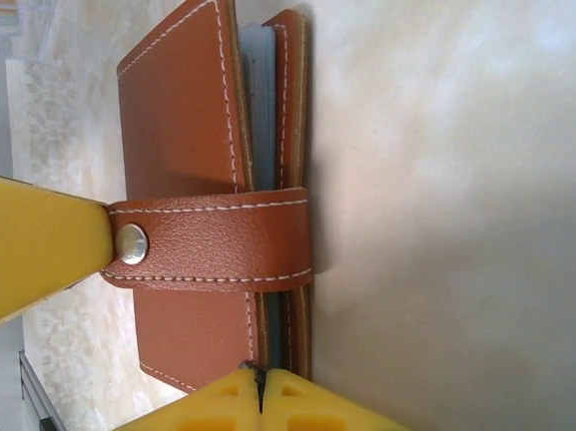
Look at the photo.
What's the lateral misalignment of the card holder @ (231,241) relative to the jaws? Left 0.7 cm
How much more forward travel do the fingers need to be level with the card holder? ~0.6 cm
